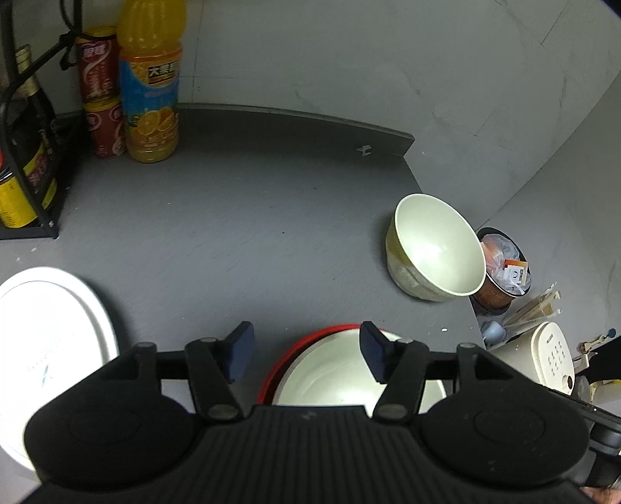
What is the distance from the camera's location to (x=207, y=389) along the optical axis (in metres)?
0.07

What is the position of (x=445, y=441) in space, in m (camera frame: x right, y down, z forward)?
(0.029, 0.039, 0.048)

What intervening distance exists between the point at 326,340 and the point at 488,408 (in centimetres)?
17.0

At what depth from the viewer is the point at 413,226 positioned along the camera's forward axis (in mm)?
399

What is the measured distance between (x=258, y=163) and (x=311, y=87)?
0.15 metres

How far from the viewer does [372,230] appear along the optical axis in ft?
1.36

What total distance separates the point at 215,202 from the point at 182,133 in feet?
0.51

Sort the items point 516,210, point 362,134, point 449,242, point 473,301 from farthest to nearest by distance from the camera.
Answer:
1. point 516,210
2. point 473,301
3. point 362,134
4. point 449,242

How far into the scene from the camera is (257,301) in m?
0.31

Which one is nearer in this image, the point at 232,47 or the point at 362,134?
the point at 232,47

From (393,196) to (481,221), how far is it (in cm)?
65.8

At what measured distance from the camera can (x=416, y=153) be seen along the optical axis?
0.57 metres

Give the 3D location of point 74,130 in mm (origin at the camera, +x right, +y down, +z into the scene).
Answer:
(-326, -181, 276)

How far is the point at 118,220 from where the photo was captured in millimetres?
304

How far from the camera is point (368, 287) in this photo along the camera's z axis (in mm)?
364

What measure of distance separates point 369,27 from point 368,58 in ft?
0.18

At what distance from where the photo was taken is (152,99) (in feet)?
0.89

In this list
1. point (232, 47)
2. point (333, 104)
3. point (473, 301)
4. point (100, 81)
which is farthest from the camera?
point (473, 301)

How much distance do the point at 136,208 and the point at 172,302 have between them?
0.14 meters

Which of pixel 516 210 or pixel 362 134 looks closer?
pixel 362 134

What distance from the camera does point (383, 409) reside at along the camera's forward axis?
0.204 feet

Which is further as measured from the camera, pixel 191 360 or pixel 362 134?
pixel 362 134

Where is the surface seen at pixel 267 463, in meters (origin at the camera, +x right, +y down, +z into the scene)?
(-0.008, 0.039, 0.045)
